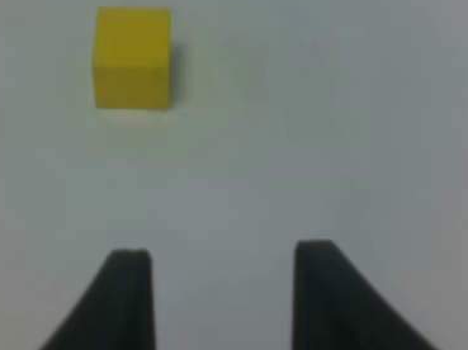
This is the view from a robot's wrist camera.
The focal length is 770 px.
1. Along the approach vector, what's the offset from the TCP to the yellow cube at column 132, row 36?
282 millimetres
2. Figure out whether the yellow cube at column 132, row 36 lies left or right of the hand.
left
